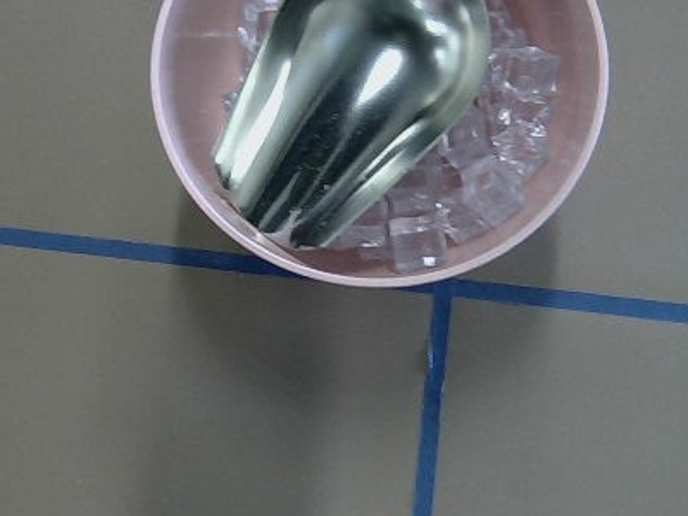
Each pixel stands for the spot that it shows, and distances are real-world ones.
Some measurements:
direct distance the point at (540, 206)–the point at (245, 508) - 21 centimetres.
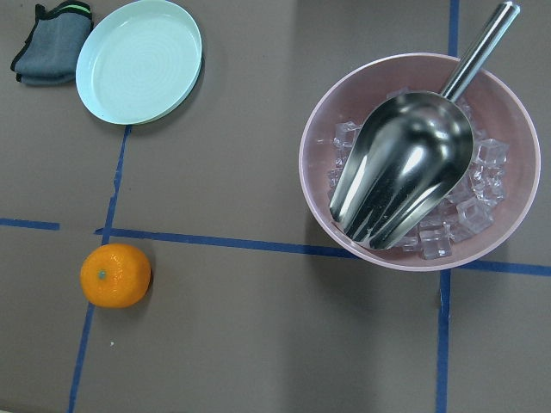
direct distance the point at (384, 46)–the point at (275, 268) - 30 centimetres.
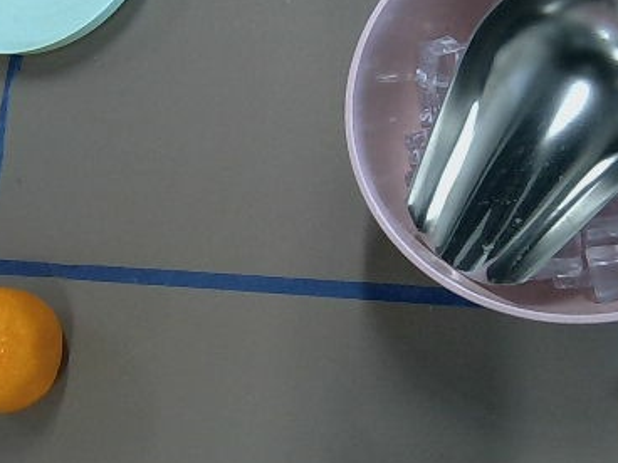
direct distance the point at (143, 84)–the point at (597, 79) - 29 centimetres.
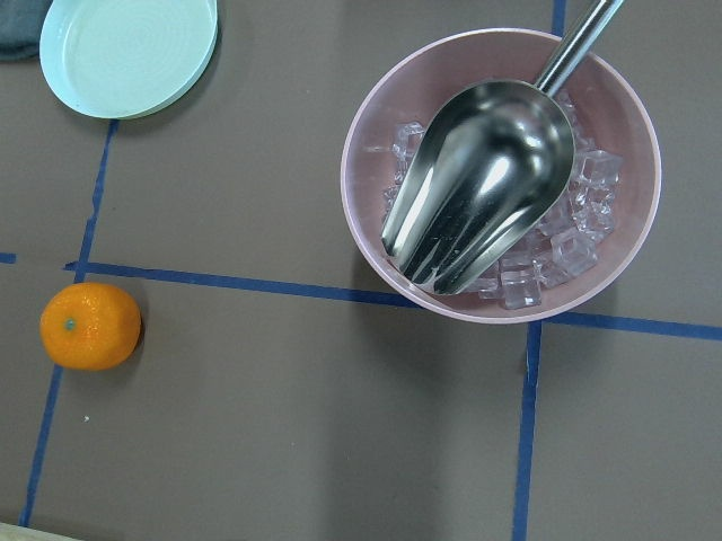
direct distance the point at (16, 322)–the point at (493, 479) - 44 centimetres.
